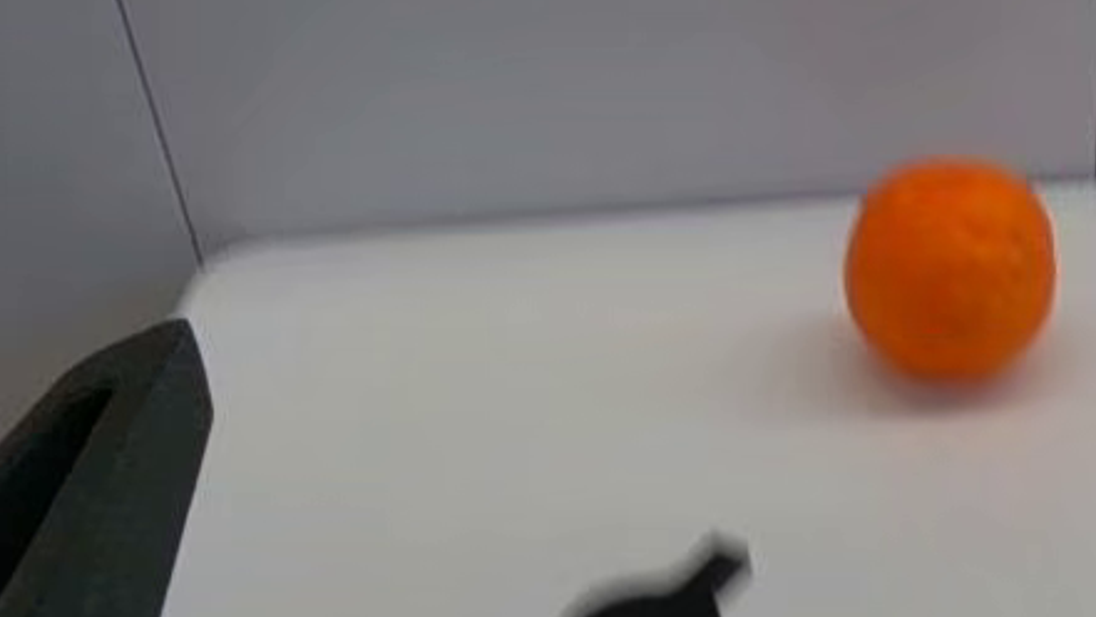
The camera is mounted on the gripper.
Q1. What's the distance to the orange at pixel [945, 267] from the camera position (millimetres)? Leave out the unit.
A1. 545

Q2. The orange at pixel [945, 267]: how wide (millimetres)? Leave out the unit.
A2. 72

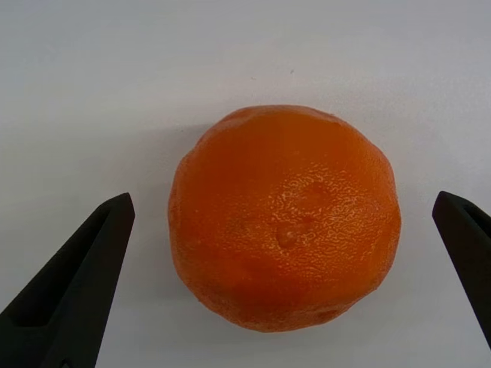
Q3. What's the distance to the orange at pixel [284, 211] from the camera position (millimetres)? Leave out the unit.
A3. 95

